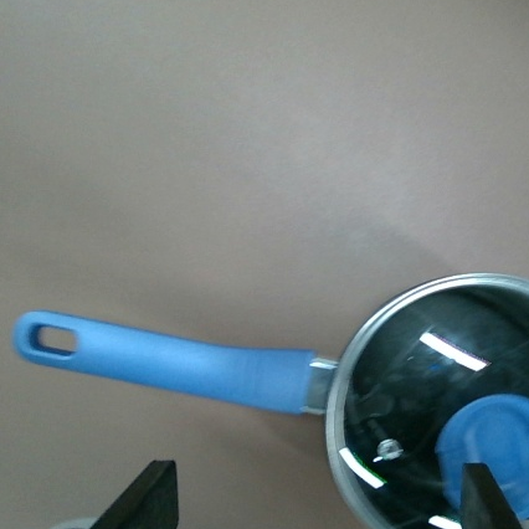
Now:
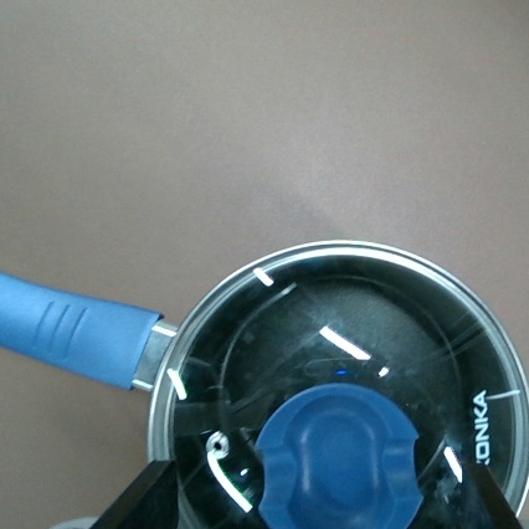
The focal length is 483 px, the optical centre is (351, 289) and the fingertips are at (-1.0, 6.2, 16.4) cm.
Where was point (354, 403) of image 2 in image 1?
[504, 409]
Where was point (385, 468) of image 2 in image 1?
out of view
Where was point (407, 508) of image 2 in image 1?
out of view
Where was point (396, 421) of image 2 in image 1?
out of view
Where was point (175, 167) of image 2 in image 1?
[279, 216]
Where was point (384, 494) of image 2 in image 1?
out of view
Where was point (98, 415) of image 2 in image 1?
[252, 433]
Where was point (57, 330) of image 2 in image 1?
[247, 380]
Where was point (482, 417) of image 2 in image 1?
out of view
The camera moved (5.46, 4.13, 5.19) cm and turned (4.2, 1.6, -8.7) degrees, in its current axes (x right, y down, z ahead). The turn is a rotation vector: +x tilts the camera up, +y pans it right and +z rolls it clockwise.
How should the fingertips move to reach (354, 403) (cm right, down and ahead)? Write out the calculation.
In image 1: (504, 409)
Lens distortion: small
Without the rotation = (504, 409) rotated by (-4.2, -1.6, 8.7) degrees = (470, 467)
Disparity in x = 470 - 354 = 116 px
Pixels from centre = 470 - 351 = 119 px
Depth = (focal length * move right - pixels from centre * move ahead) / disparity = (483 * 5.46 - 119 * 5.19) / 116 = (2637.18 - 617.61) / 116 = 2019.57 / 116 = 17.4 cm
Right of the camera = (x - centre x) * depth / focal length = (354 - 351) * 17.4 / 483 = 0.1 cm
Down from the camera = (y - centre y) * depth / focal length = (403 - 289) * 17.4 / 483 = 4.1 cm
From the fingertips = (right, down, depth) - fingertips = (0.1, 4.1, 17.4) - (-1.0, 6.2, 16.4) = (1.1, -2.1, 1.0) cm
Would the fingertips close on that exact spot? no
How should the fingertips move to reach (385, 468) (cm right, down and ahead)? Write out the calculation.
In image 1: out of view, so can't triangulate
Estimated depth: about 16.7 cm
Right of the camera = (x - centre x) * depth / focal length = (385 - 351) * 16.7 / 483 = 1.2 cm
Down from the camera = (y - centre y) * depth / focal length = (468 - 289) * 16.7 / 483 = 6.2 cm
From the fingertips = (right, down, depth) - fingertips = (1.2, 6.2, 16.7) - (-1.0, 6.2, 16.4) = (2.2, 0.0, 0.3) cm
Would the fingertips close on that exact spot? maybe
